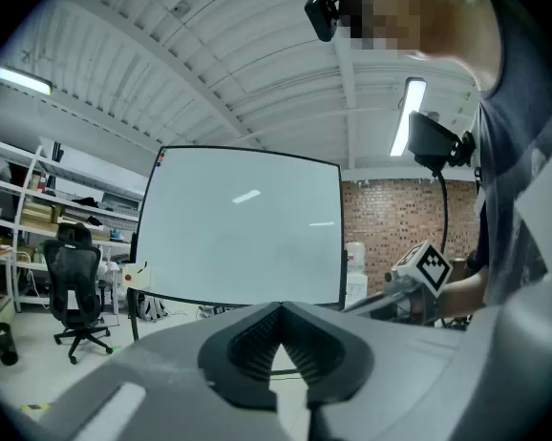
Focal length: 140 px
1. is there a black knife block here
nope
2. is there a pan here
nope
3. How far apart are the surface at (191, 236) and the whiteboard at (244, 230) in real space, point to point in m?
approximately 0.278 m
